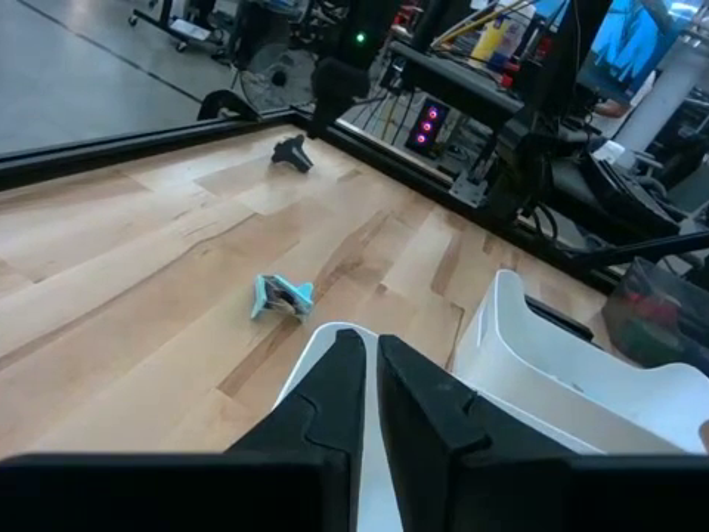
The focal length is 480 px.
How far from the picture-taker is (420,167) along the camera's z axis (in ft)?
2.62

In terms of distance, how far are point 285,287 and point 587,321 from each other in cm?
43.0

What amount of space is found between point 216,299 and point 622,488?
0.33m

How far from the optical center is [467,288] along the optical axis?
533mm

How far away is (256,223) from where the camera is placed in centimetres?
44.0

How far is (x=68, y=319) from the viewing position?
0.27 m

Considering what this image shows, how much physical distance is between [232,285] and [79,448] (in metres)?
0.16

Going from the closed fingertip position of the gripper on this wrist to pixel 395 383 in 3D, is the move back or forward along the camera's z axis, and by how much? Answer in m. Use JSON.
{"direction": "back", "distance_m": 0.025}

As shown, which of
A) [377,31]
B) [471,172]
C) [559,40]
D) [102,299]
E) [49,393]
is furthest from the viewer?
[471,172]

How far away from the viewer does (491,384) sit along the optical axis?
30.8cm

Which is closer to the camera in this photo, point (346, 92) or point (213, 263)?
point (213, 263)

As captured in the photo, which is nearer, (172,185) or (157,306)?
(157,306)

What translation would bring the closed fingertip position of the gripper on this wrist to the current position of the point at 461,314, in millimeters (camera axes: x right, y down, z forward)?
(102, 28, 374)

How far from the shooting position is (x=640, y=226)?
0.96 meters

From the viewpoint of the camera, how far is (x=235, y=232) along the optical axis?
414 millimetres

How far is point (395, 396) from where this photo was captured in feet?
0.28

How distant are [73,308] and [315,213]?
0.923 ft

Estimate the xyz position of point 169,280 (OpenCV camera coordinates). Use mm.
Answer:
(-132, 10, 334)

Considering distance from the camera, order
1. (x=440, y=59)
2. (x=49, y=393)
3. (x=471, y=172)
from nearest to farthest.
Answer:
1. (x=49, y=393)
2. (x=471, y=172)
3. (x=440, y=59)

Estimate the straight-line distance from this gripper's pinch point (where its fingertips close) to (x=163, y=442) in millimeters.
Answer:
179

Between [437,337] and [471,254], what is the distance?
0.691 ft

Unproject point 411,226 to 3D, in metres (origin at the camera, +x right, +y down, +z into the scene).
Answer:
(0.070, -0.049, 0.602)

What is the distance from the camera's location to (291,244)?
1.436ft

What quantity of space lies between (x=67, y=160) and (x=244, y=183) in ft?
0.54

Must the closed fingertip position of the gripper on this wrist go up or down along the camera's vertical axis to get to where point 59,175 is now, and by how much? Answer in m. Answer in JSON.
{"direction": "up", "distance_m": 0.097}

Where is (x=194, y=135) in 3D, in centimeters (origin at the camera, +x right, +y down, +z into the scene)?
(-19.2, -15.6, 56.1)

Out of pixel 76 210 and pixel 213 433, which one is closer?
pixel 213 433
